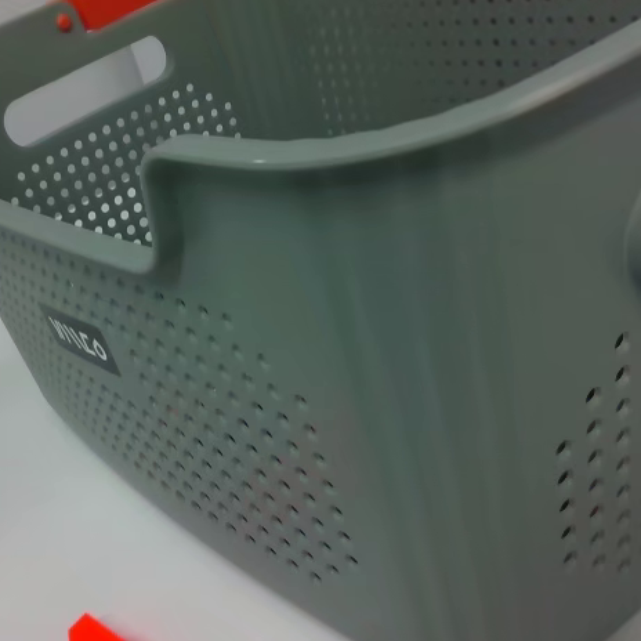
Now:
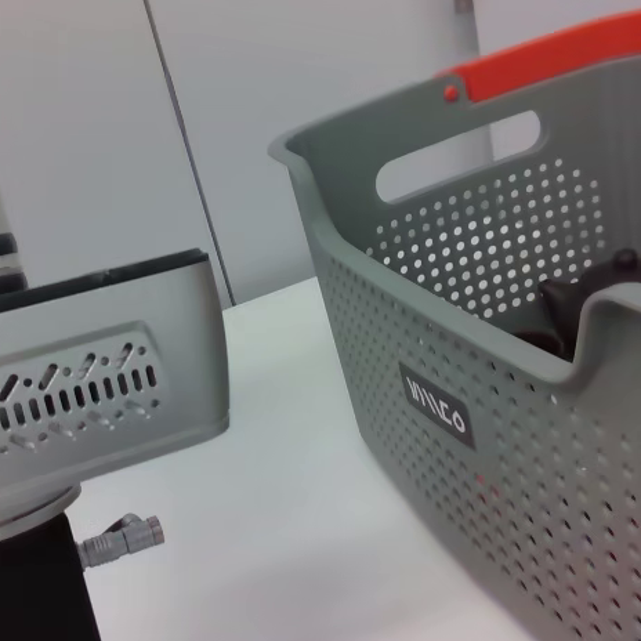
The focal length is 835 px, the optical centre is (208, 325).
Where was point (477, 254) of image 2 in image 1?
[131, 192]
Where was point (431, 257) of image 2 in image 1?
[85, 200]
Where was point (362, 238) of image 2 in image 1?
[3, 187]
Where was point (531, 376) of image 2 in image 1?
[130, 273]
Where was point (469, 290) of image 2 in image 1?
[131, 230]
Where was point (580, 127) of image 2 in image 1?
[203, 50]
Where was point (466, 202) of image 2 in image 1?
[107, 138]
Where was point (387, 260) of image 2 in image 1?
[37, 208]
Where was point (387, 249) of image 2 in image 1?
[34, 196]
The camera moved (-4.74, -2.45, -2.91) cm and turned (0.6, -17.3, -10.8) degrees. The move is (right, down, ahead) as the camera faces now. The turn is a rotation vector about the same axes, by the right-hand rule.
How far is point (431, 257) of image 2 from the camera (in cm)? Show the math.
Match in image 1: (85, 200)
Lens distortion: small
Corrected for the turn = (85, 200) rotated by (-0.6, 17.3, 10.8) degrees = (363, 211)
Disparity in x = 363 - 431 = -68 px
Pixels from centre = 363 - 208 = 155 px
Depth = (focal length * move right - pixels from centre * move ahead) / disparity = (835 * (-4.74) - 155 * (-2.91)) / (-68) = (-3957.9 - (-451.05)) / (-68) = -3506.85 / (-68) = 51.6 cm
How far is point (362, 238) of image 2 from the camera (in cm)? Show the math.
Match in image 1: (3, 187)
Lens distortion: small
Corrected for the turn = (3, 187) rotated by (-0.6, 17.3, 10.8) degrees = (286, 187)
Disparity in x = 286 - 362 = -76 px
Pixels from centre = 286 - 208 = 78 px
Depth = (focal length * move right - pixels from centre * move ahead) / disparity = (835 * (-4.74) - 78 * (-2.91)) / (-76) = (-3957.9 - (-226.98)) / (-76) = -3730.92 / (-76) = 49.1 cm
